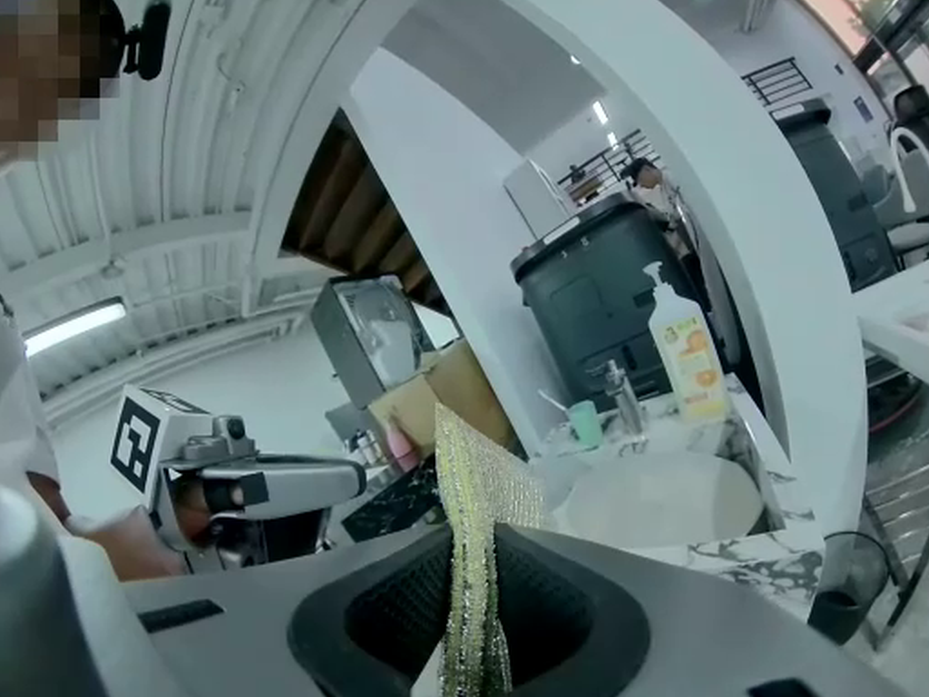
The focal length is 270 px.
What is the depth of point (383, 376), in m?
1.684
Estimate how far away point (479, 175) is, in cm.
156.7
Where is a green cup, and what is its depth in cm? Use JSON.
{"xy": [583, 416], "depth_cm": 60.7}
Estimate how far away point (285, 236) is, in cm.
188.1
